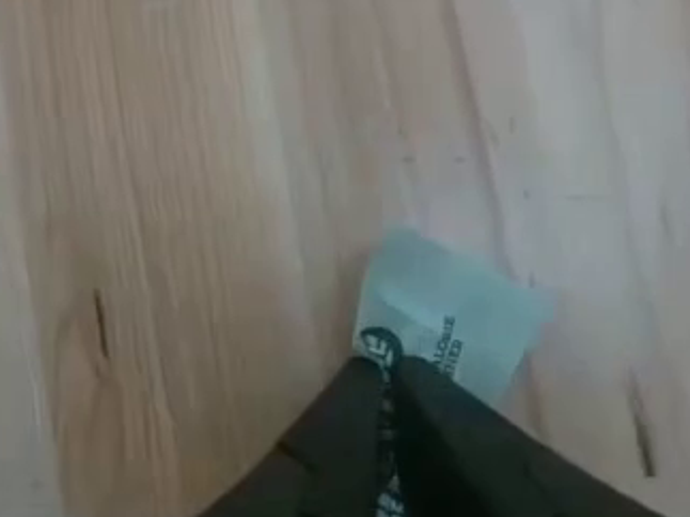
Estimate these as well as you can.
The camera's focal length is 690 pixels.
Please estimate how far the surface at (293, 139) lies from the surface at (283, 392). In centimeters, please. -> Roughly 3 centimeters.
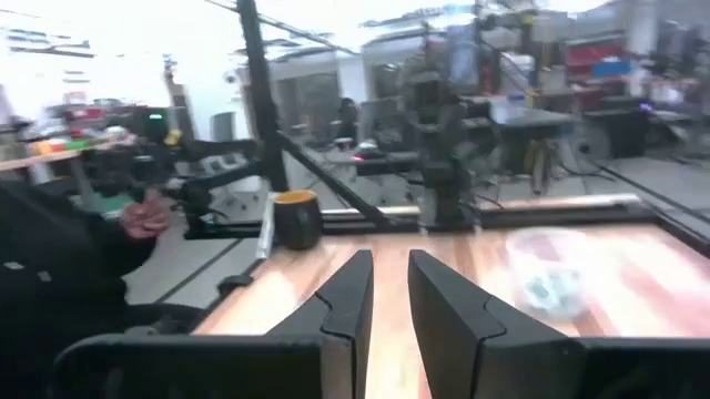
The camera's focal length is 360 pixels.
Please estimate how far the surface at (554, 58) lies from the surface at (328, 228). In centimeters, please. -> Roughly 316 centimeters.
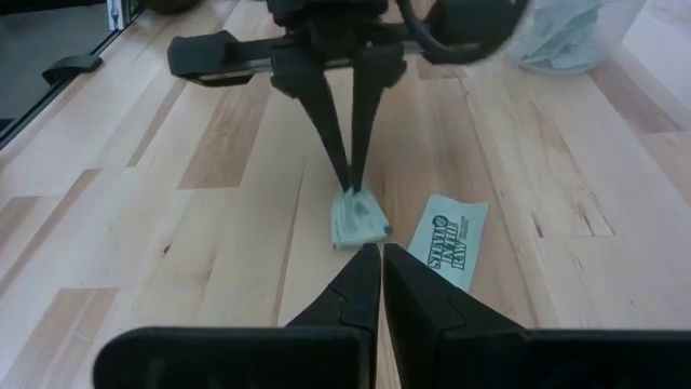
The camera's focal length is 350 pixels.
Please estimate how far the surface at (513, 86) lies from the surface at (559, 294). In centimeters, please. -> Roughly 17 centimeters.
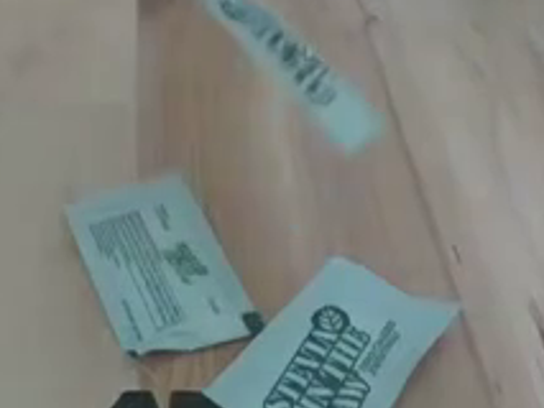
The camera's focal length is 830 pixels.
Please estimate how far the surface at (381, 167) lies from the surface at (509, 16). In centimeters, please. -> Roughly 8 centimeters.
